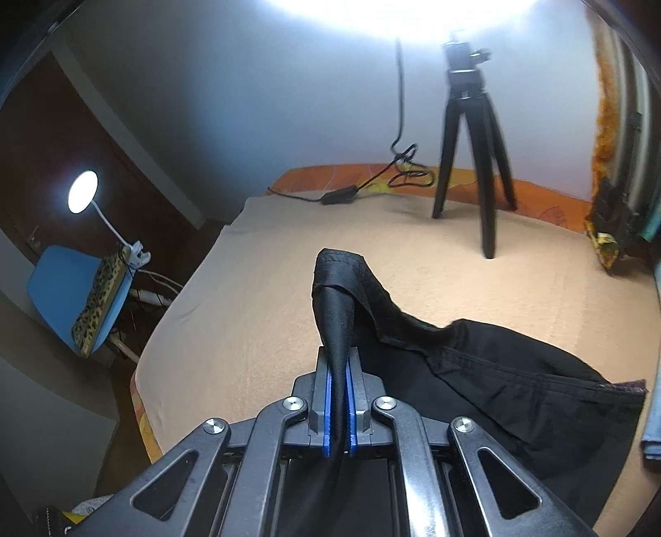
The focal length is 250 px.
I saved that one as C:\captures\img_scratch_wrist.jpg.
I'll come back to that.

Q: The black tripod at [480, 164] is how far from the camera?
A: About 0.171 meters
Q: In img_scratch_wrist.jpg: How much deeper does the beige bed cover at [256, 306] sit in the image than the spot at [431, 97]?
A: About 0.113 meters
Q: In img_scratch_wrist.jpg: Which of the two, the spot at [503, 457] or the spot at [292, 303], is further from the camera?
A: The spot at [292, 303]
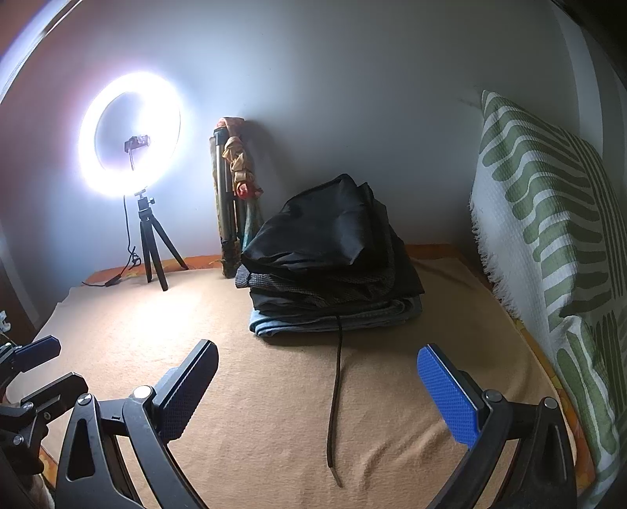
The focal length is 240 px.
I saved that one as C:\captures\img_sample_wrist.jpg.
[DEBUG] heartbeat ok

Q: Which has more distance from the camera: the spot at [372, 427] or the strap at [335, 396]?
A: The strap at [335, 396]
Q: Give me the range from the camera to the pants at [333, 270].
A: About 0.271 meters
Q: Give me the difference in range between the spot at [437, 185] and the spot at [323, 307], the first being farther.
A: About 0.170 meters
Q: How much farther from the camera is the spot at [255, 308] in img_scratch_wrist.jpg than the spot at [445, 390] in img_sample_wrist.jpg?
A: 0.270 meters
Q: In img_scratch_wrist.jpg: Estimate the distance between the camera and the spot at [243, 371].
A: About 0.295 meters
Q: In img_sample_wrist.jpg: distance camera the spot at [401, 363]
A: About 0.287 meters
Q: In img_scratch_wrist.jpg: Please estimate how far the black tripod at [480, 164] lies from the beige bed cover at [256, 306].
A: About 0.316 meters
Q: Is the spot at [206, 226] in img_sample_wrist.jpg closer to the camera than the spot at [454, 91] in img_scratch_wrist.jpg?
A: No
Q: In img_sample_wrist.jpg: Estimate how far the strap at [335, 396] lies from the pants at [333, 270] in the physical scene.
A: About 0.144 meters
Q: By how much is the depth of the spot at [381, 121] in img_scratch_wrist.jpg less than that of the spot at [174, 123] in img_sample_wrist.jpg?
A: 0.078 meters
